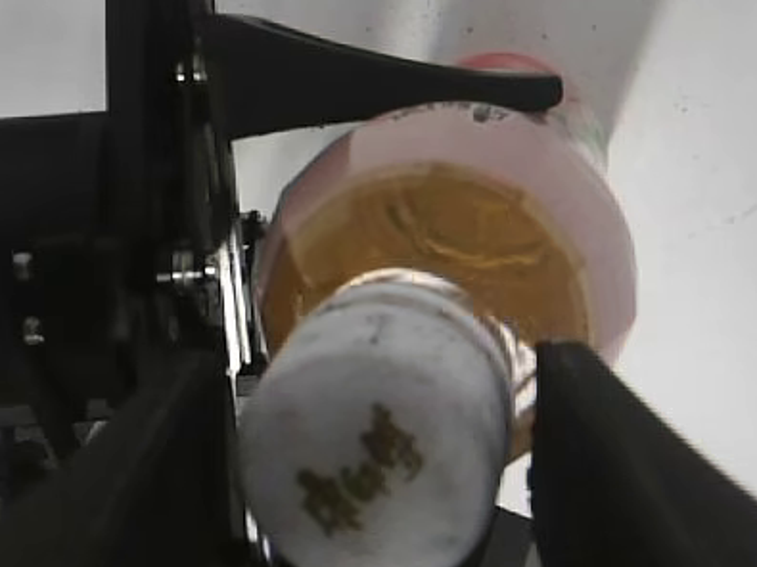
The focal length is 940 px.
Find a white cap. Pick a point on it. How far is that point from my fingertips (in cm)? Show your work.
Where the fingertips would meet: at (376, 416), depth ≈ 12.1 cm
White cap: at (374, 422), depth ≈ 9.2 cm
Forward = object depth - fingertip depth = 9.2 - 12.1 = -2.9 cm
Right of the fingertips ≈ 0.0 cm
Down from the fingertips ≈ -0.5 cm
Straight-line distance = √(forward² + right² + down²) = √((-2.9)² + 0.0² + (-0.5)²) = 2.9 cm
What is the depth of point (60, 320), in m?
0.163
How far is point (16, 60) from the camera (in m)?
0.335
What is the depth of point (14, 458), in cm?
22.0
